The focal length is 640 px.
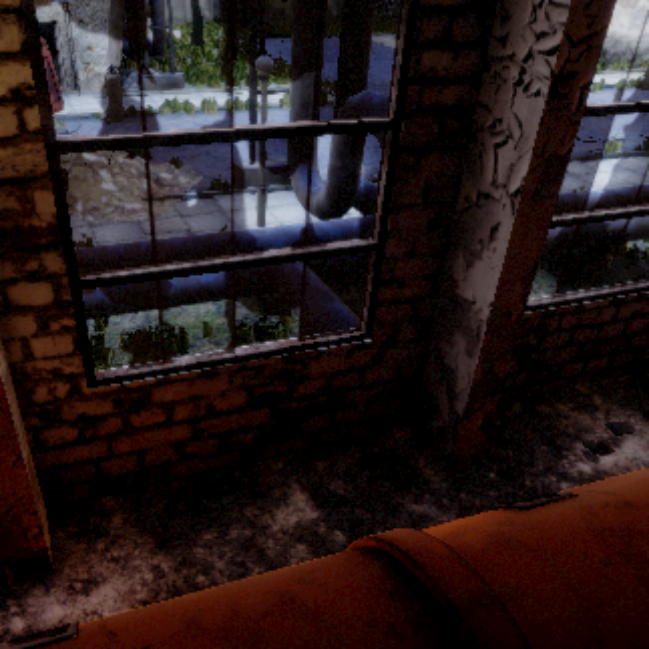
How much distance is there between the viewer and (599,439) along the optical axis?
7.69 meters

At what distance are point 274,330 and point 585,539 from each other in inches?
269

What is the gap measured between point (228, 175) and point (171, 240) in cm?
777

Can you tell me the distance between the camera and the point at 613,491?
13.2 feet

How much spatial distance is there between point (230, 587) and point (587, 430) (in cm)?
578

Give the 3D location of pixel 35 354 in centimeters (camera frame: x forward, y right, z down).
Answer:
(526, -245, 26)

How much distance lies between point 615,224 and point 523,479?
6.77 meters

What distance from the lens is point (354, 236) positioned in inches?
440

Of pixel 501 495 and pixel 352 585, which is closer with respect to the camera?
pixel 352 585

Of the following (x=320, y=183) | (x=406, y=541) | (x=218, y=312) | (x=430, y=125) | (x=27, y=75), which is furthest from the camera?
(x=320, y=183)

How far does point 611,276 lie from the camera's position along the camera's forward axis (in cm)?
1318

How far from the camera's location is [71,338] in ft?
17.5

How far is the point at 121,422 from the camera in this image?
5934 mm

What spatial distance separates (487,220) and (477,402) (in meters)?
1.83

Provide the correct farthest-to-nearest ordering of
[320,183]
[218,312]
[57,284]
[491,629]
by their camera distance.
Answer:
[320,183], [218,312], [57,284], [491,629]

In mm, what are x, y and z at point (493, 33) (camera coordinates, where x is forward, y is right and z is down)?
(5737, 1328, -2298)

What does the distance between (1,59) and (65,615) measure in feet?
14.0

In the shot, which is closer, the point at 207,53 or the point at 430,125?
the point at 430,125

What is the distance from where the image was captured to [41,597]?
5.19 meters

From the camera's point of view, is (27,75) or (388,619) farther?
(27,75)

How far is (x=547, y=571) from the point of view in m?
3.23

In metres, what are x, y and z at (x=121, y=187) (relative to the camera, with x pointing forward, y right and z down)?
(14.94, -4.68, -3.06)

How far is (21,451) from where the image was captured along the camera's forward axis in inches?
186
